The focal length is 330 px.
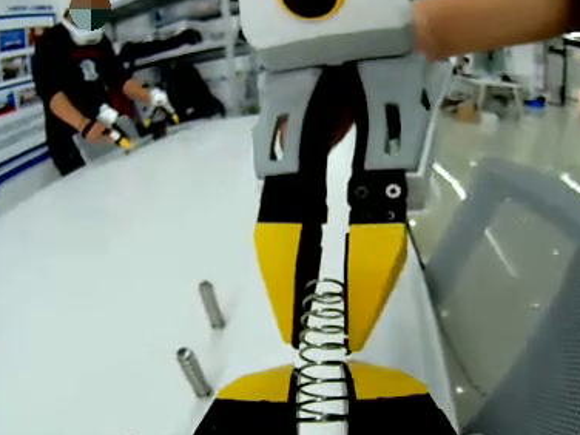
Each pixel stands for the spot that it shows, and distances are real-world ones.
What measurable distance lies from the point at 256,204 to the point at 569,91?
6766 millimetres

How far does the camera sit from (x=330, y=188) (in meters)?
0.648

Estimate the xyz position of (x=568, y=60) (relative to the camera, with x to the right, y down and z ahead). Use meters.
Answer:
(5.215, -2.985, 3.963)

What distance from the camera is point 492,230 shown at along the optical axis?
295 millimetres

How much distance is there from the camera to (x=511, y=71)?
454.5 centimetres

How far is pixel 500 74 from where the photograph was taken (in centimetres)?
457.0

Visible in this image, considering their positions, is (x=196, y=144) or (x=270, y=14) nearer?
(x=270, y=14)

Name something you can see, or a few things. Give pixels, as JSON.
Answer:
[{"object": "spring", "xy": [321, 358]}]

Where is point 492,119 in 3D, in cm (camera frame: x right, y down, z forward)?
(308.0, -150.3, 415.1)

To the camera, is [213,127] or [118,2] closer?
[213,127]

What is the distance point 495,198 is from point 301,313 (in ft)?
0.920

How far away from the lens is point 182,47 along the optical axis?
2099 millimetres

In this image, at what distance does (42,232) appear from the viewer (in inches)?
24.26

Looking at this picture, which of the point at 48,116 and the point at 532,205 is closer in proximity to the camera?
the point at 532,205

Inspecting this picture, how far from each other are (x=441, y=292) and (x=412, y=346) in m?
0.096

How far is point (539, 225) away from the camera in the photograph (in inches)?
9.33

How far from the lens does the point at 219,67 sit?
2.575m

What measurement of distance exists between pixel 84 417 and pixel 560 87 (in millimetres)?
7194
